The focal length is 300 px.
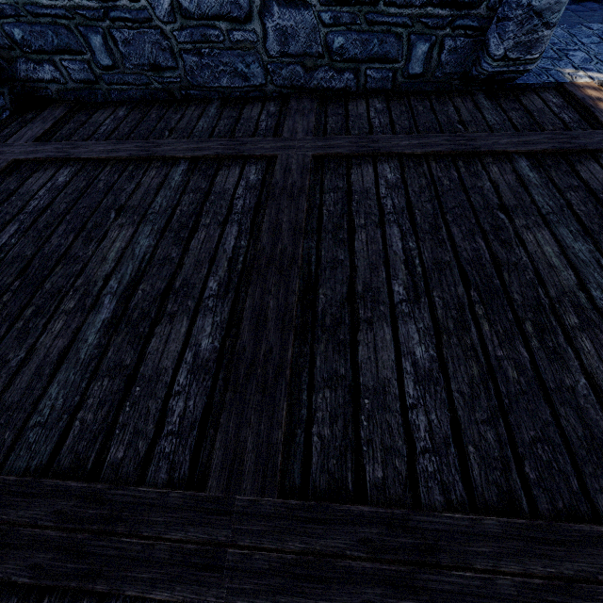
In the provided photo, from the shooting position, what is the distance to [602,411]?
1.40 m

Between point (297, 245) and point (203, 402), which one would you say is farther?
point (297, 245)

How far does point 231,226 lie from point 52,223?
4.88 feet

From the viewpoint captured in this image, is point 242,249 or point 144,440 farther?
point 242,249

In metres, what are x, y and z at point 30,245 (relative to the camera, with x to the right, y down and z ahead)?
(-2.06, -0.43, 2.29)

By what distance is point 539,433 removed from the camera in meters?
1.36

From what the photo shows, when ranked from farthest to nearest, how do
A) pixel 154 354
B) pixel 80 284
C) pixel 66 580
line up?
pixel 80 284 → pixel 154 354 → pixel 66 580

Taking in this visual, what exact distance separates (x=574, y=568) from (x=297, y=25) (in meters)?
4.40

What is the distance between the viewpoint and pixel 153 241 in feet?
7.36

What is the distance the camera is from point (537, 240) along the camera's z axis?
203 centimetres

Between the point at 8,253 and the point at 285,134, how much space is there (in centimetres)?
253

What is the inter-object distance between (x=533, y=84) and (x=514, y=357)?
3.56 metres

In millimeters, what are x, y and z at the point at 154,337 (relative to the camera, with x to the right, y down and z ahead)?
(-855, 212, 1760)

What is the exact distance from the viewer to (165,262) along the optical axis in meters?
2.11

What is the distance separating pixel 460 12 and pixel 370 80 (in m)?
0.95

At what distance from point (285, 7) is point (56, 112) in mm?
2936

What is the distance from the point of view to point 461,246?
2041 millimetres

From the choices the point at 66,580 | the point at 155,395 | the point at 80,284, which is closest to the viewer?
the point at 66,580

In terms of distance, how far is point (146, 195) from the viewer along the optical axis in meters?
2.59

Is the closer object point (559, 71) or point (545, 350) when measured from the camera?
point (545, 350)

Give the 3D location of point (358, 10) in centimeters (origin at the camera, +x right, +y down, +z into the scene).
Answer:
(56, -286, 297)

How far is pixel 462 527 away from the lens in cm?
116

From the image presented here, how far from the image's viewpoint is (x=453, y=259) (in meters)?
1.98
